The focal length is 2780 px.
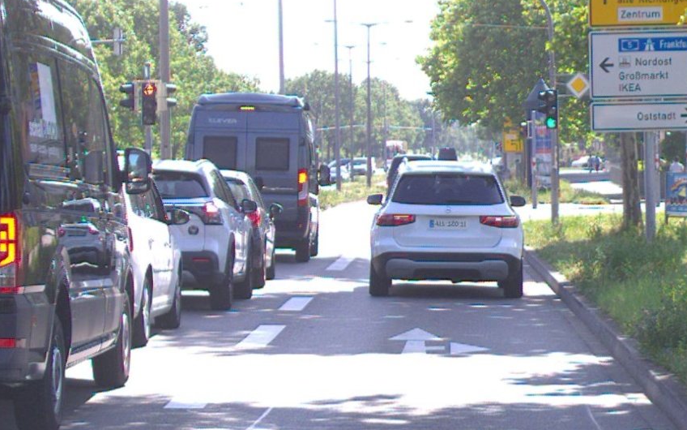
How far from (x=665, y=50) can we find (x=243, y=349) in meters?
25.5

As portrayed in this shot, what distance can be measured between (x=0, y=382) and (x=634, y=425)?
415cm

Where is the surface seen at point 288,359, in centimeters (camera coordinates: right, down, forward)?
(-43, 111, 2158)

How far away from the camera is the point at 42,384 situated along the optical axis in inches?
578

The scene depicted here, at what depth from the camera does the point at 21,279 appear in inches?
564

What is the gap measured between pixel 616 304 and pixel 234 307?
4161 mm

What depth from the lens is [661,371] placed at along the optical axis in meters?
19.6

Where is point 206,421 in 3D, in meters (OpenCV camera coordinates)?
(-0.81, 1.22, 16.57)

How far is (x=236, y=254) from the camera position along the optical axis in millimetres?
28843

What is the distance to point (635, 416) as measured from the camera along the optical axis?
17119 millimetres

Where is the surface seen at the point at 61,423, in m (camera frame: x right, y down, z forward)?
(-1.55, 1.14, 15.38)

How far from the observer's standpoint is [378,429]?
53.3ft

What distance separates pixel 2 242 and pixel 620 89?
3367cm

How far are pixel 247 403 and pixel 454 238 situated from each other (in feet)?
47.0

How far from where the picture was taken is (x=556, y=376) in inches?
808

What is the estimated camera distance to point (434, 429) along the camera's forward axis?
16276mm

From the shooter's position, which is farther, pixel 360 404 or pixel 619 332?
pixel 619 332

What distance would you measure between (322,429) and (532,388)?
3212mm

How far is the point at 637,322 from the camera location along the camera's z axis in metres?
24.4
